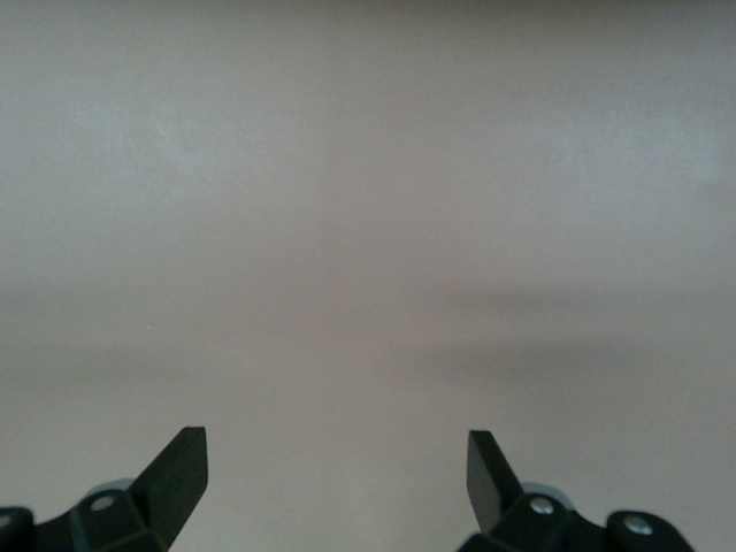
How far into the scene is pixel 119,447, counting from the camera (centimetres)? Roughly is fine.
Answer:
approx. 59 centimetres
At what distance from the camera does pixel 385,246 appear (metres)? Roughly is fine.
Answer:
approx. 0.56 metres
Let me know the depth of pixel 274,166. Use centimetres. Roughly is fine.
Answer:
approx. 54 centimetres
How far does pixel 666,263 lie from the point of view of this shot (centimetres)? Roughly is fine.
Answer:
approx. 57 centimetres
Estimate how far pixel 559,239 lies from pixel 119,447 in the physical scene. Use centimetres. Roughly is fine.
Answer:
approx. 64 centimetres
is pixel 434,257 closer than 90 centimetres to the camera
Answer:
yes
